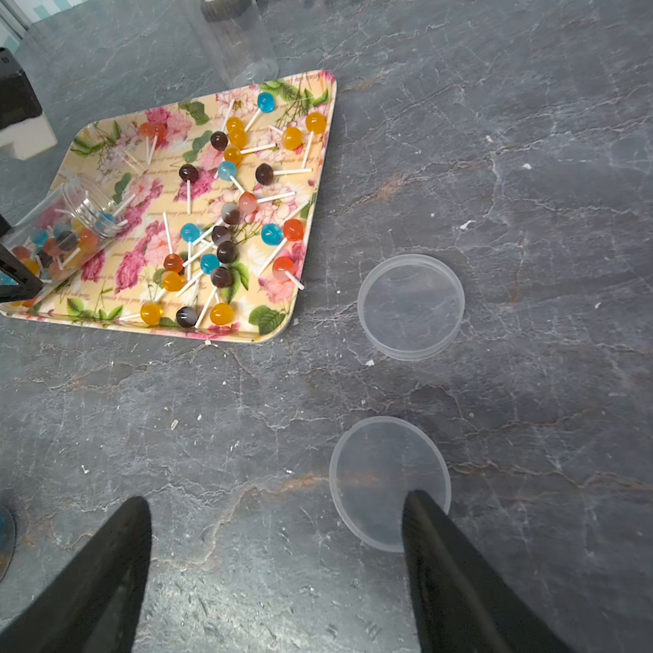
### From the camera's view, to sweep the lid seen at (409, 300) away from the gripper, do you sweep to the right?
Yes

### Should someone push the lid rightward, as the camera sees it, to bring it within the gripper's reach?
No

